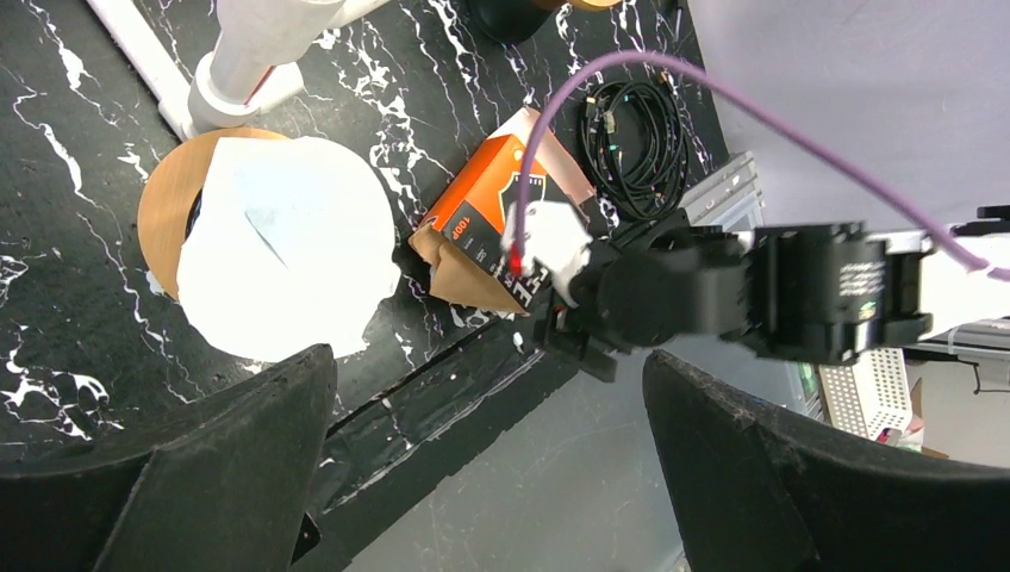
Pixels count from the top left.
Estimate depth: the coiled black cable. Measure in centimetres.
approximately 70.0 cm

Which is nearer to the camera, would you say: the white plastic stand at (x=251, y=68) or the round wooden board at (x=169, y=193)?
the white plastic stand

